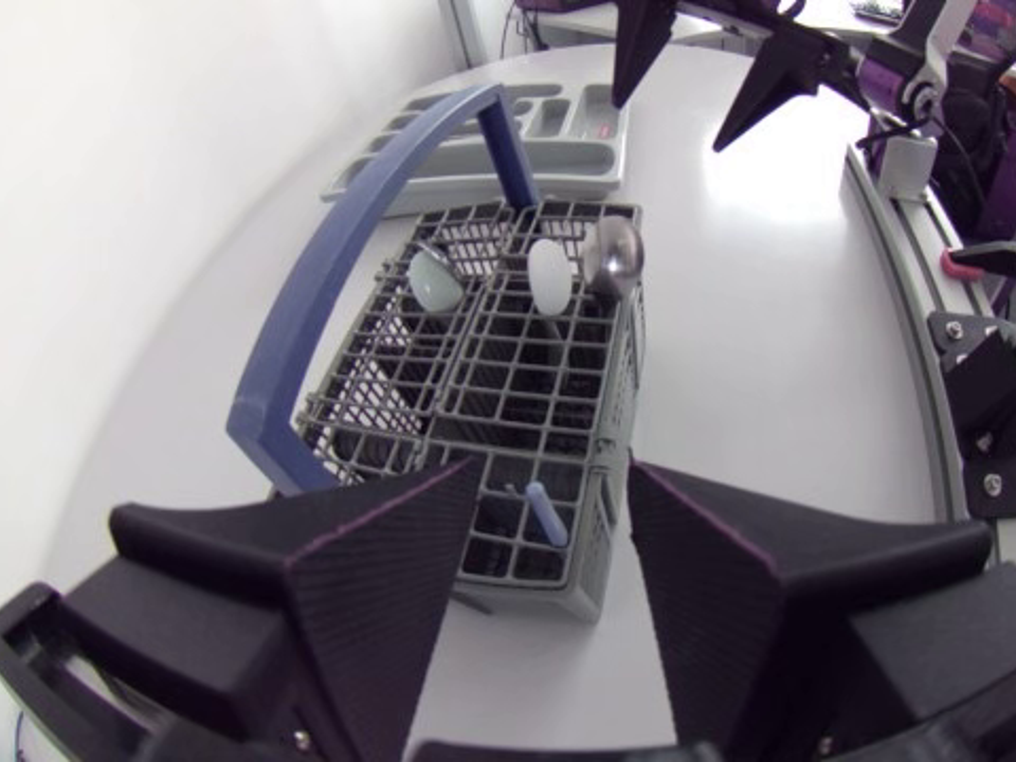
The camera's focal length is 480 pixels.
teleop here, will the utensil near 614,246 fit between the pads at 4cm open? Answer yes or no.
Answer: yes
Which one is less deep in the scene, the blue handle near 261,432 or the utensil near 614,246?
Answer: It's the blue handle.
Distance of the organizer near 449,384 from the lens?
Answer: It's about 20.8cm away.
